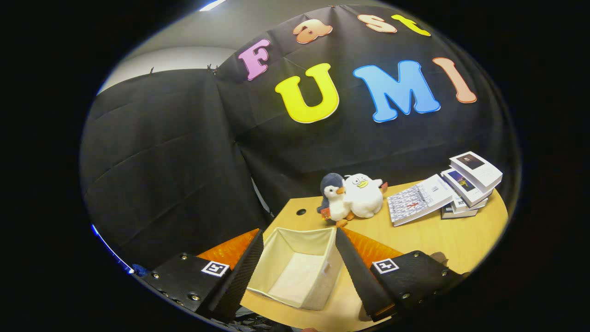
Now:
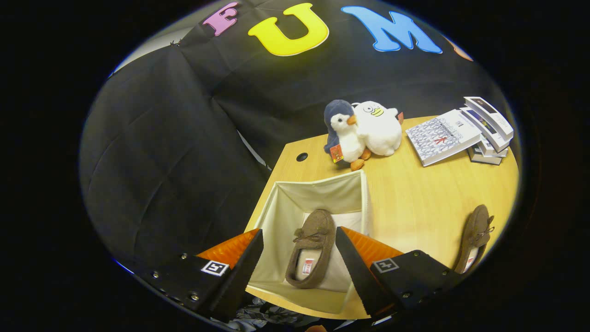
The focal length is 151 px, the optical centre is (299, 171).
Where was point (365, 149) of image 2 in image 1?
[350, 212]
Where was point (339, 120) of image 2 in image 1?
[330, 190]
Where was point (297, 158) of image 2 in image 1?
[297, 212]
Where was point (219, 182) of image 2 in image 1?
[226, 217]
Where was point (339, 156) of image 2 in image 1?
[327, 216]
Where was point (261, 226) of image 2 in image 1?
[260, 254]
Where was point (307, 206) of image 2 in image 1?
[296, 247]
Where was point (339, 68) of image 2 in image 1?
[343, 141]
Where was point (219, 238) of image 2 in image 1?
hidden
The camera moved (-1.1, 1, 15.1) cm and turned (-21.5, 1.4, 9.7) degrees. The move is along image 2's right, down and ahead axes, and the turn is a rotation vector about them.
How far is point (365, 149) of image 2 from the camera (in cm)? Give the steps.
Match in image 1: (350, 212)
Lens distortion: too large to triangulate
Depth ≈ 44.7 cm
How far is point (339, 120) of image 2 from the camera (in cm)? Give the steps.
Match in image 1: (330, 190)
Lens distortion: too large to triangulate
Depth ≈ 37.2 cm
